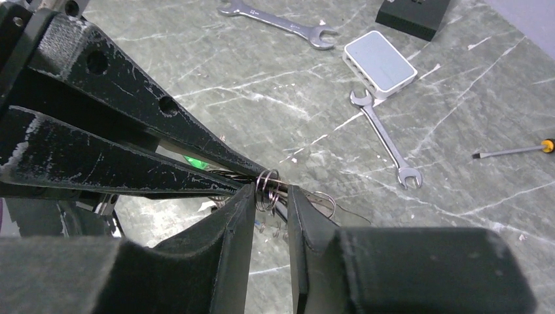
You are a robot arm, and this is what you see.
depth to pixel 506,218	38 cm.
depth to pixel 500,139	42 cm.
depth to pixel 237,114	44 cm.
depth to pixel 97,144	10 cm.
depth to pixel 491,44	47 cm.
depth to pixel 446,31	48 cm.
